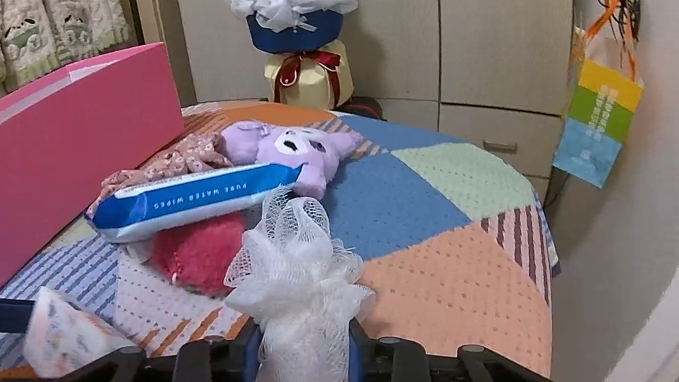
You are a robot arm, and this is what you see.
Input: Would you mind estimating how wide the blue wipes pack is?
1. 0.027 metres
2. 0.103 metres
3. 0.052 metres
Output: 1
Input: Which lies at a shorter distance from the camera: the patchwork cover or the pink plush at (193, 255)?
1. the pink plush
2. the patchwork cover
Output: 1
